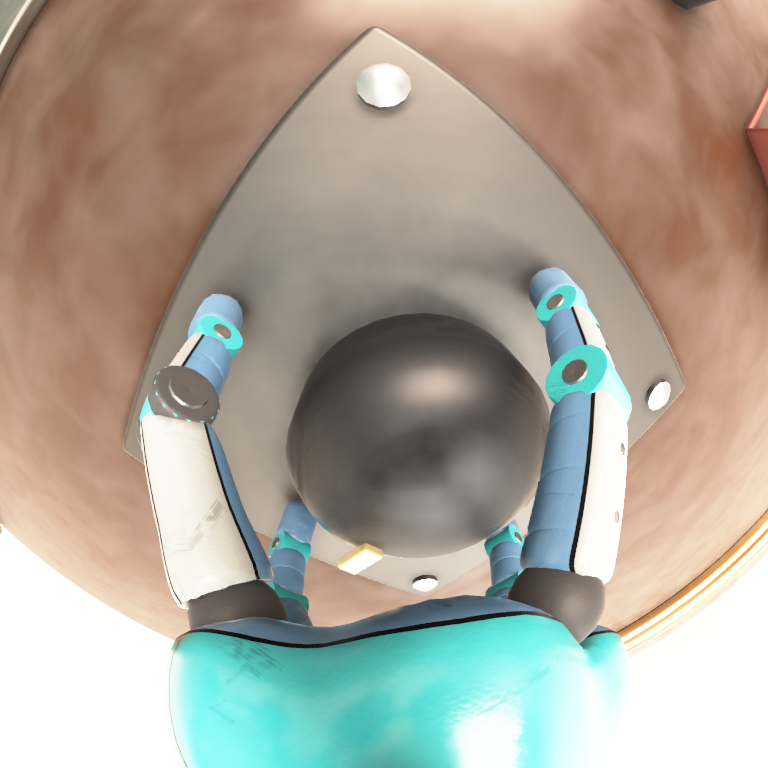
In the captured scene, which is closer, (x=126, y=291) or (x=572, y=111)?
(x=572, y=111)

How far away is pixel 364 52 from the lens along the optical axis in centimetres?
6.7

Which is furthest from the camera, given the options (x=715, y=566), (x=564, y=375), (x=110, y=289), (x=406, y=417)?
(x=715, y=566)

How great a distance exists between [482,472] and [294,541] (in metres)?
0.084

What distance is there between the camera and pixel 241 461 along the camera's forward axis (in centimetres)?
13.6

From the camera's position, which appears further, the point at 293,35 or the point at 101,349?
the point at 101,349

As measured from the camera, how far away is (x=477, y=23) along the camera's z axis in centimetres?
6.5

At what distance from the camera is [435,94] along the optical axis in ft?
0.244

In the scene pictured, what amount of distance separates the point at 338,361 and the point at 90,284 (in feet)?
0.391

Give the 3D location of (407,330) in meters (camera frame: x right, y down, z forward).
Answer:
(0.007, -0.015, 0.094)

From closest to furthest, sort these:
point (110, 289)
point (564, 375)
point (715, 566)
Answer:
point (564, 375) < point (110, 289) < point (715, 566)

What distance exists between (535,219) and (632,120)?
7.1 centimetres

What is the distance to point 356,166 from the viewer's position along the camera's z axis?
8.6 cm

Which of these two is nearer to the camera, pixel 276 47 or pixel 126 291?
pixel 276 47

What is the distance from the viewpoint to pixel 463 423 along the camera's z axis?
0.082 meters

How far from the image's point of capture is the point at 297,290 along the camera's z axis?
0.338ft

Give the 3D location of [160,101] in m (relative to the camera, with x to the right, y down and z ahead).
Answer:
(-0.081, -0.102, 0.072)

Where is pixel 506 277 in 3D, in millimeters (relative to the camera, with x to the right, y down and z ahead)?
(40, -35, 103)

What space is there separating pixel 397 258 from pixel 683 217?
5.24 inches

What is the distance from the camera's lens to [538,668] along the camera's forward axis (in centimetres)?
2.1

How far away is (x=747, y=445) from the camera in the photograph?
16.9 centimetres

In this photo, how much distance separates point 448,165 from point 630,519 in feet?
0.828

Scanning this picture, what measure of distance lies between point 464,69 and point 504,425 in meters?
0.115
